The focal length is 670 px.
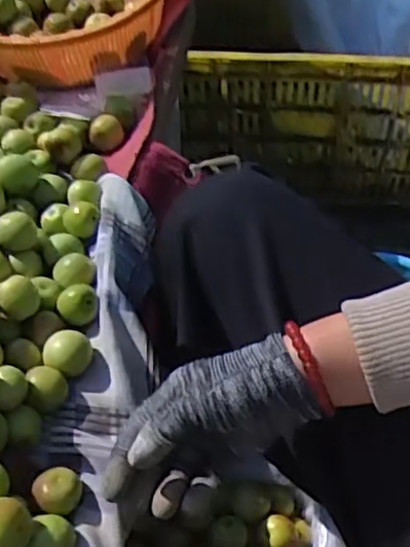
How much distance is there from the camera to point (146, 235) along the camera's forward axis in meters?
0.617

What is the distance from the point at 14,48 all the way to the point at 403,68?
0.575m

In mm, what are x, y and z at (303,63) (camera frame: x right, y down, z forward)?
(151, -316, 1031)

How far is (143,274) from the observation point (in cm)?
60.1

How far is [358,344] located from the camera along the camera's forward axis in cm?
37.7

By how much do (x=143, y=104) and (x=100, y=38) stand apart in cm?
7.8

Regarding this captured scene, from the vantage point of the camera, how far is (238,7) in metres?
1.350

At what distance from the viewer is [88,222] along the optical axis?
599 millimetres

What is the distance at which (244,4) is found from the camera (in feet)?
4.401

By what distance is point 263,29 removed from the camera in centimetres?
139.0

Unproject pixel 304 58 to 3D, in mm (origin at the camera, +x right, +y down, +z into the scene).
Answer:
(152, -322, 1026)

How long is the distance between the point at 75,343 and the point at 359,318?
0.239 meters

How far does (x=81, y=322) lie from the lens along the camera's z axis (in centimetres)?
54.0

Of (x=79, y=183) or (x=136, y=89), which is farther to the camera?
(x=136, y=89)

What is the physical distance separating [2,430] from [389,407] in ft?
0.852

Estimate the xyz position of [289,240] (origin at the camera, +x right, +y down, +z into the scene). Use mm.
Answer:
(61, -23, 478)

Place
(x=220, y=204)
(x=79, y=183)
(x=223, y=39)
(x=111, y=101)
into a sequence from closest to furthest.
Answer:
(x=220, y=204) → (x=79, y=183) → (x=111, y=101) → (x=223, y=39)

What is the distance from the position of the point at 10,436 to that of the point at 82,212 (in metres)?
0.211

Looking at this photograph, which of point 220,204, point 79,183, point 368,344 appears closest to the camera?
point 368,344

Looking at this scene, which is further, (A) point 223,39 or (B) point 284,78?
(A) point 223,39

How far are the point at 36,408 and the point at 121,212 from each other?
19.5cm

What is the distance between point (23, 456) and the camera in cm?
47.1

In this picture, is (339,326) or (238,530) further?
(238,530)
